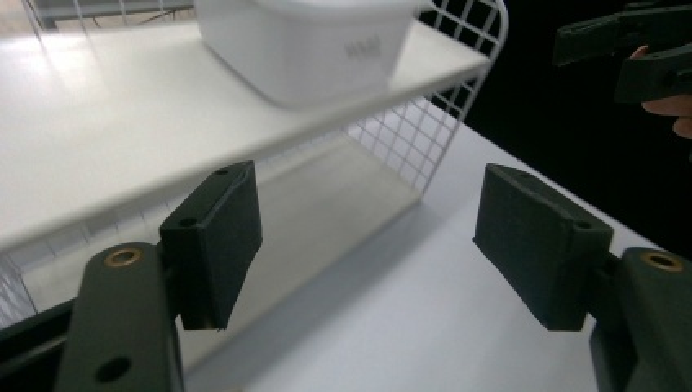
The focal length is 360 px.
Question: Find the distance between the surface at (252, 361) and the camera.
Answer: Roughly 29.6 centimetres.

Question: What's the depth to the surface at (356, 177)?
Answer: Roughly 45.9 centimetres.

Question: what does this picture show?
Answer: a view between two dark gripper fingers of a white shelf unit with wire mesh sides on a pale surface, with a white plastic container on the upper shelf and part of another dark gripper at the right.

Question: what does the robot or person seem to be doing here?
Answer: it's hard to say for sure, but the open, empty gripper may be getting ready to pick something up or move something at the shelf.

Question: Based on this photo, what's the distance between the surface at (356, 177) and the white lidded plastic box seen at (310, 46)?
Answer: Roughly 27.1 centimetres.

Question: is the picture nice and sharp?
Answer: not really, it's fairly soft and blurry, especially toward the back.

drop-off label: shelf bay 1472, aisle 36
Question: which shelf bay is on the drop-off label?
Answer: the label says shelf bay 1472.

